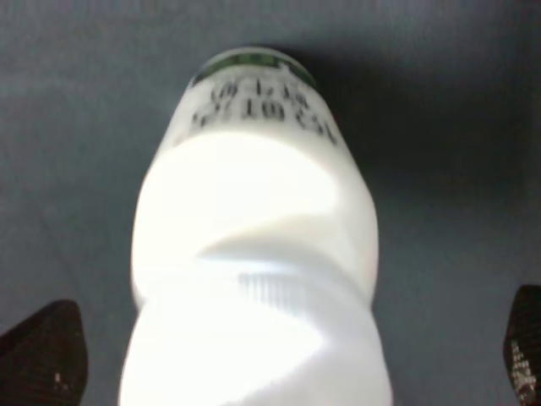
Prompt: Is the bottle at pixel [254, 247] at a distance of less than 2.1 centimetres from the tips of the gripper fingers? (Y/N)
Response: N

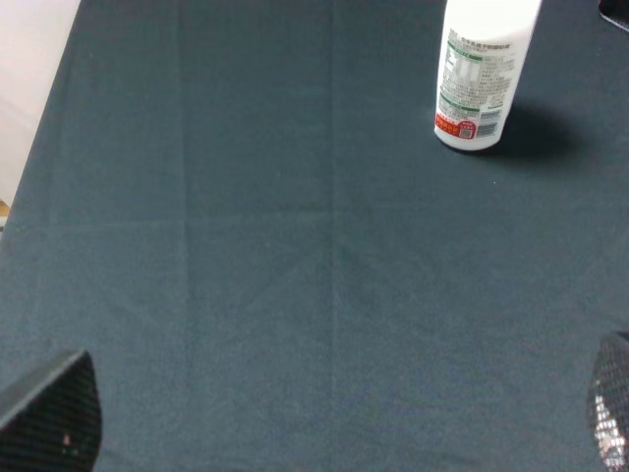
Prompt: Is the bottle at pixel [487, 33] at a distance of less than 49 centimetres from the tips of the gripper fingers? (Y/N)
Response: Y

